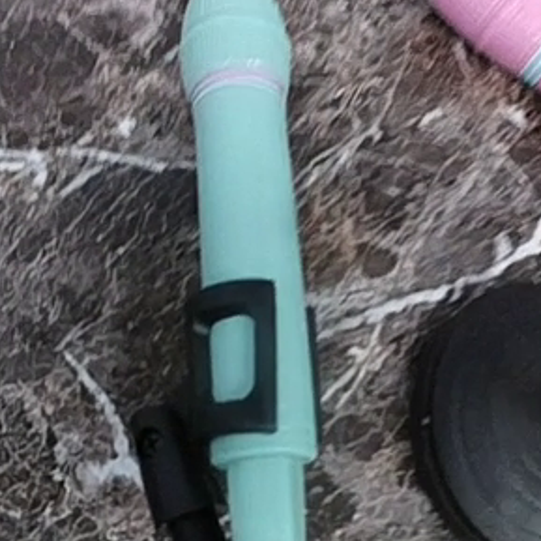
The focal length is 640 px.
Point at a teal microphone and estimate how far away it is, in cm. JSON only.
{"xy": [253, 375], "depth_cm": 18.1}
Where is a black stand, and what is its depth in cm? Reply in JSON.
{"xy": [536, 422], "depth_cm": 21.4}
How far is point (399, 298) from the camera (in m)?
0.245
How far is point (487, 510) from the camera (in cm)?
20.7
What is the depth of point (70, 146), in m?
0.255
